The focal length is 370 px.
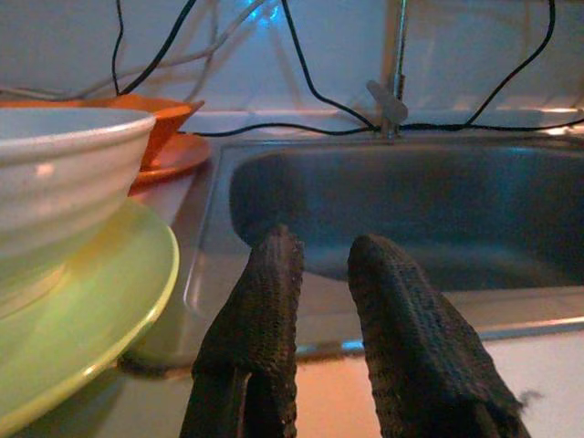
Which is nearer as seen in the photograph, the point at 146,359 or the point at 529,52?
the point at 146,359

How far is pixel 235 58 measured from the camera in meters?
0.511

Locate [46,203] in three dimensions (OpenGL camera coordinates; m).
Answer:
(-0.076, 0.005, -0.111)

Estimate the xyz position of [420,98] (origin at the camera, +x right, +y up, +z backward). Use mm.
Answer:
(194, 189, -573)

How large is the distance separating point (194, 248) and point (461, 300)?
0.444 feet

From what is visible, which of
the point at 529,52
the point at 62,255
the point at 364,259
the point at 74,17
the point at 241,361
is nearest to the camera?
the point at 241,361

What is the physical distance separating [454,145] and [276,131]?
0.256m

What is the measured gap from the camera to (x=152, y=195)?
0.297 metres

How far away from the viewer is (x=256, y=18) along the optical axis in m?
0.491

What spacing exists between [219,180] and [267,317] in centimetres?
28.6

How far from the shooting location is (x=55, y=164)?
10.6 centimetres

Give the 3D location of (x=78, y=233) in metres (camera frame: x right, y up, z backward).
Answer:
(-0.078, -0.005, -0.131)

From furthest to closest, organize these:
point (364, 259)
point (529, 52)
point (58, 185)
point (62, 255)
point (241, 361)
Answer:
point (529, 52)
point (62, 255)
point (58, 185)
point (364, 259)
point (241, 361)

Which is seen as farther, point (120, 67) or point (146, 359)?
point (120, 67)

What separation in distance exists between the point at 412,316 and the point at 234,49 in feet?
1.699

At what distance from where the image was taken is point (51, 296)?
148 millimetres

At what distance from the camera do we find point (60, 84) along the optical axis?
48.2 cm

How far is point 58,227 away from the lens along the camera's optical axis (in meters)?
0.120

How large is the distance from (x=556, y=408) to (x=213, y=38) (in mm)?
521

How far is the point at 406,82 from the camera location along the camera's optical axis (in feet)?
1.832

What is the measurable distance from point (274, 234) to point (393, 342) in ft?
0.144

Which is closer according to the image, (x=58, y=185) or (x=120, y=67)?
(x=58, y=185)

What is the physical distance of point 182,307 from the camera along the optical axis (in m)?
0.151
